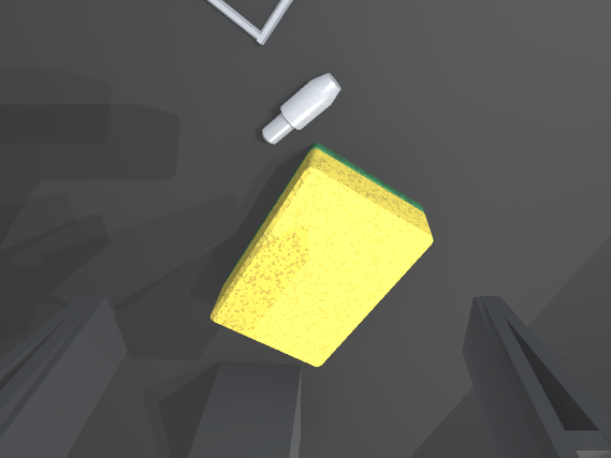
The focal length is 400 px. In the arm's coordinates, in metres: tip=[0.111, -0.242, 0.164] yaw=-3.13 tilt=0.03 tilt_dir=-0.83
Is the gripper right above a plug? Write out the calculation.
Plug: pixel (303, 107)
Spot straight below the gripper: (324, 140)
Gap right in the image ≈ -0.007 m
Gap up in the image ≈ 0.018 m
Image right, in the arm's axes = (cos(yaw), sin(yaw)) = (cos(-3.13), sin(-3.13)) = (-1.000, -0.012)
Image up, in the arm's axes = (-sin(yaw), cos(yaw)) = (0.012, -1.000)
Move = gap right × image right + gap up × image up = -0.007 × (-1.000, -0.012) + 0.018 × (0.012, -1.000) = (0.007, -0.018) m
Target = tip + move = (0.111, -0.242) + (0.007, -0.018) = (0.118, -0.260) m
Length of the move = √(0.007² + (-0.018)²) = 0.019 m
Lined up (within 0.02 m)? 0.019 < 0.02, so yes
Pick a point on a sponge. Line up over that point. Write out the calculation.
Sponge: pixel (321, 257)
Spot straight below the gripper: (324, 140)
Gap right in the image ≈ 0.000 m
Gap up in the image ≈ -0.042 m
Image right, in the arm's axes = (cos(yaw), sin(yaw)) = (cos(-3.13), sin(-3.13)) = (-1.000, -0.012)
Image up, in the arm's axes = (-sin(yaw), cos(yaw)) = (0.012, -1.000)
Move = gap right × image right + gap up × image up = 0.000 × (-1.000, -0.012) + (-0.042) × (0.012, -1.000) = (-0.001, 0.042) m
Target = tip + move = (0.111, -0.242) + (-0.001, 0.042) = (0.110, -0.200) m
Length of the move = √((-0.001)² + 0.042²) = 0.042 m
Lined up to begin with (within 0.02 m)? 0.042 ≥ 0.02, so no
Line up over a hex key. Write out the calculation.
Hex key: pixel (219, 2)
Spot straight below the gripper: (324, 140)
Gap right in the image ≈ -0.038 m
Gap up in the image ≈ 0.055 m
Image right, in the arm's axes = (cos(yaw), sin(yaw)) = (cos(-3.13), sin(-3.13)) = (-1.000, -0.012)
Image up, in the arm's axes = (-sin(yaw), cos(yaw)) = (0.012, -1.000)
Move = gap right × image right + gap up × image up = -0.038 × (-1.000, -0.012) + 0.055 × (0.012, -1.000) = (0.039, -0.055) m
Target = tip + move = (0.111, -0.242) + (0.039, -0.055) = (0.150, -0.297) m
Length of the move = √(0.039² + (-0.055)²) = 0.067 m
Lined up to begin with (within 0.02 m)? 0.067 ≥ 0.02, so no
